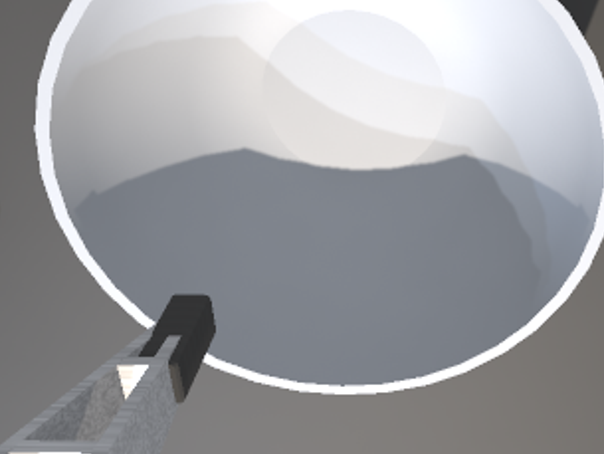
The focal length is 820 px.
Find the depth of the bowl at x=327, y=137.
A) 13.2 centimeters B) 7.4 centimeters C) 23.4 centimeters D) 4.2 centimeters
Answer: C) 23.4 centimeters
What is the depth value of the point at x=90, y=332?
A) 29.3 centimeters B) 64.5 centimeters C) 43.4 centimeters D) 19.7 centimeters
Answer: A) 29.3 centimeters
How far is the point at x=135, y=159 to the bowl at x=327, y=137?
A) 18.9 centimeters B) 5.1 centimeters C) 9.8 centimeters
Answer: B) 5.1 centimeters
